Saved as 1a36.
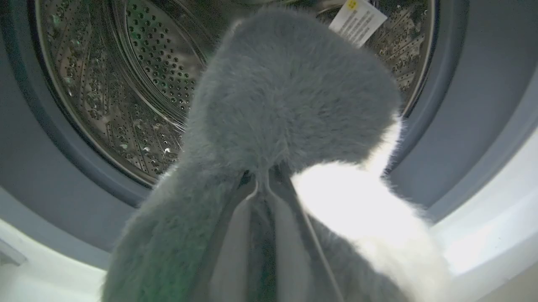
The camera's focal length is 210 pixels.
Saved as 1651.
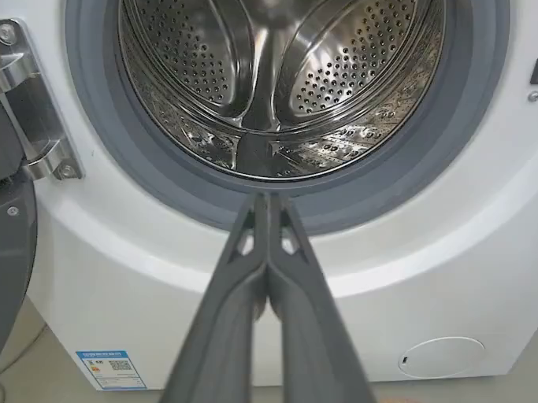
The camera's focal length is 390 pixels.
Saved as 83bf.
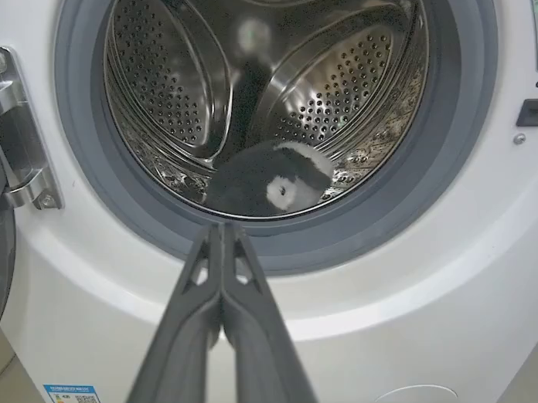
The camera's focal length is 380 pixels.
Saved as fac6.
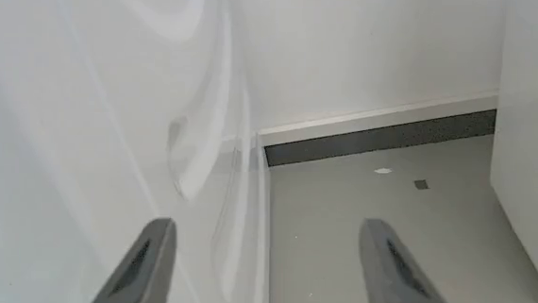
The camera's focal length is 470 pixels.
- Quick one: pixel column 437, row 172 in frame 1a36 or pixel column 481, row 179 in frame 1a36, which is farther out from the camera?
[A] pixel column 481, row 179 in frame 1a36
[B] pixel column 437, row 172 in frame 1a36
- B
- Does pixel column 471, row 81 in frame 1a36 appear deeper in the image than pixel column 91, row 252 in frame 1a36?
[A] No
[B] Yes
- A
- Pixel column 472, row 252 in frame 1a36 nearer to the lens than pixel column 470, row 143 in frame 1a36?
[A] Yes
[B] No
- B
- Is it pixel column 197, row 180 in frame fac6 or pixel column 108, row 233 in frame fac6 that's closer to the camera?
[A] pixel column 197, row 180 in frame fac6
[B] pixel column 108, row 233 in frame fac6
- B
